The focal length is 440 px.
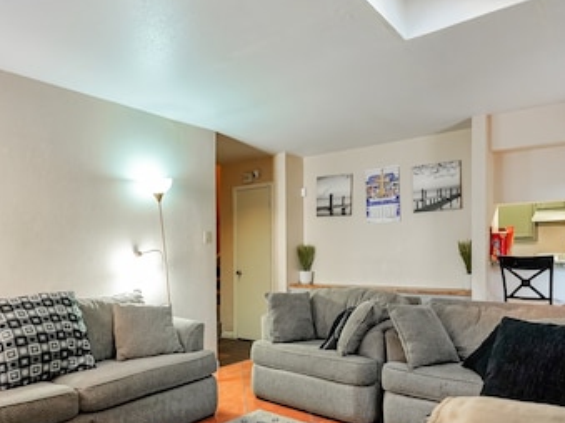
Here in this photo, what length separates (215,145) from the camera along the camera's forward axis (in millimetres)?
5138

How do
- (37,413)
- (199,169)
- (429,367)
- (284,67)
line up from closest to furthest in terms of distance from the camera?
(37,413) < (429,367) < (284,67) < (199,169)

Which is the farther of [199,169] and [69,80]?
[199,169]

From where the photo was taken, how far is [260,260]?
584cm

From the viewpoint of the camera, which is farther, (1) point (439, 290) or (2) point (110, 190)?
(1) point (439, 290)

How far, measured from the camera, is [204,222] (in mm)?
4533

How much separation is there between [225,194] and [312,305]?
10.0ft

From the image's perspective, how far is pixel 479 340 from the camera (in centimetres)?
278

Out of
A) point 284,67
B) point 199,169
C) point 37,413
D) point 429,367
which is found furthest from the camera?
point 199,169

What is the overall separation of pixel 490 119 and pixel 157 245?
334 cm

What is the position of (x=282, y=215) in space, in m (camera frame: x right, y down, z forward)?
(-0.01, 0.08, 5.62)

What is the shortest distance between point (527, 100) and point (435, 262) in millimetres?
1794

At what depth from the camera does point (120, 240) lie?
12.4ft

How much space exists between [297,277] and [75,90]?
3.33 metres

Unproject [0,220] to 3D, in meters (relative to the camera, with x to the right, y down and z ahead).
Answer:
(-1.94, 0.08, 3.02)

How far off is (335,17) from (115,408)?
2.50 meters

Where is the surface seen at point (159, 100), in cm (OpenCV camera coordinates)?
(-104, -90, 381)

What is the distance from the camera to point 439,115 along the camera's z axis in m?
4.29

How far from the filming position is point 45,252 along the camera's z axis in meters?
3.24

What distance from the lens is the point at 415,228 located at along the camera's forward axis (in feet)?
16.3

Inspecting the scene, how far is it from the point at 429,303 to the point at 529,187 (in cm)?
190

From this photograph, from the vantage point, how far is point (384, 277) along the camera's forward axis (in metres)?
5.15

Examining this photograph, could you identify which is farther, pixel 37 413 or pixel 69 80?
pixel 69 80
